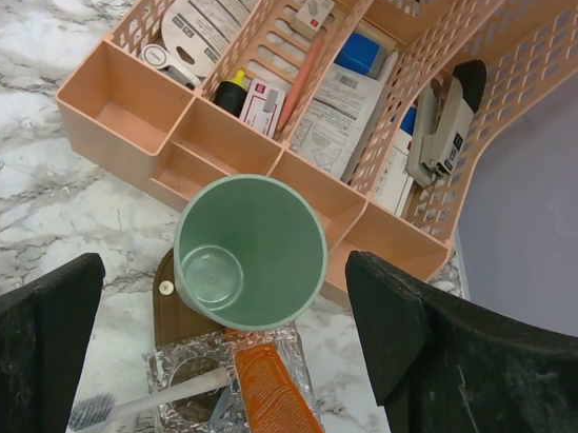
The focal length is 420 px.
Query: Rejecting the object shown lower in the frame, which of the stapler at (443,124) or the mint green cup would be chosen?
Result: the stapler
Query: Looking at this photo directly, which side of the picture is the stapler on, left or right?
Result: right
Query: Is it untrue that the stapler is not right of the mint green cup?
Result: yes
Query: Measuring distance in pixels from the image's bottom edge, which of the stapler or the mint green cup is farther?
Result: the stapler
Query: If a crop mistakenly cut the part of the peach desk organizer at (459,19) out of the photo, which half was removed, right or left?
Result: right
